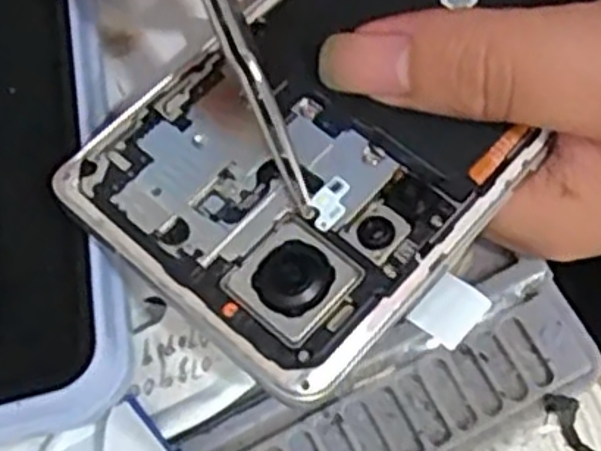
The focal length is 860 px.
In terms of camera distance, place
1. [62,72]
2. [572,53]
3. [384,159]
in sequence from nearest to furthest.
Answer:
[572,53] < [384,159] < [62,72]

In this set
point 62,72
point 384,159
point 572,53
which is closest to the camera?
point 572,53

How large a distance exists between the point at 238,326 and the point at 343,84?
0.178 ft

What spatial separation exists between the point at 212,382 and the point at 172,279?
2.8 centimetres

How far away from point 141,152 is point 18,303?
0.04 metres

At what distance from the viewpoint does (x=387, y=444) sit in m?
0.18

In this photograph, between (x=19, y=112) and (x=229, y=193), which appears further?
(x=19, y=112)

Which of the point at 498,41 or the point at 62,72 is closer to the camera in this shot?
the point at 498,41

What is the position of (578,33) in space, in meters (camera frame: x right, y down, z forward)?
(0.050, -0.035, 0.151)

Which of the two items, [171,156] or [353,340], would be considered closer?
[353,340]

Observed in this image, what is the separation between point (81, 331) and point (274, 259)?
41mm

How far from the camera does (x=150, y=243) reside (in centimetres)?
17.4

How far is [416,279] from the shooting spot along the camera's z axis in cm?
16.4

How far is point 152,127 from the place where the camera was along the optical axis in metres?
0.19

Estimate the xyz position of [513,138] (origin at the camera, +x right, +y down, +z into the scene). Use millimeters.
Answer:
(43, -18, 172)

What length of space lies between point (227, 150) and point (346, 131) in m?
0.03

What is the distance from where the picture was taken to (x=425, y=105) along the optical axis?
0.17 m

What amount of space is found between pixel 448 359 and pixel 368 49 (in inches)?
2.74

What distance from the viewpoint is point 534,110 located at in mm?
157

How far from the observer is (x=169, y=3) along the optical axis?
0.762ft

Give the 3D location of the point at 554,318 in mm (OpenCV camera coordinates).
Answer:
(57, 21, 190)

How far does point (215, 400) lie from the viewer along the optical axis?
0.18m

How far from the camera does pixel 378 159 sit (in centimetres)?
17.5
